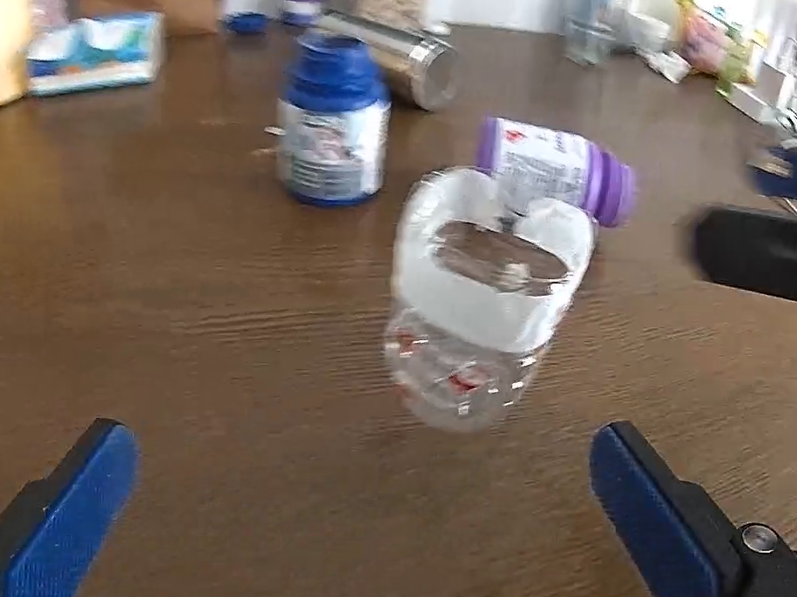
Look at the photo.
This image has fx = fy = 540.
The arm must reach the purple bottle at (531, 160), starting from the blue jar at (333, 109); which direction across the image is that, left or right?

Right.

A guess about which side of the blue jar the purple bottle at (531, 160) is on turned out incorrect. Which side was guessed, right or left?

Left.

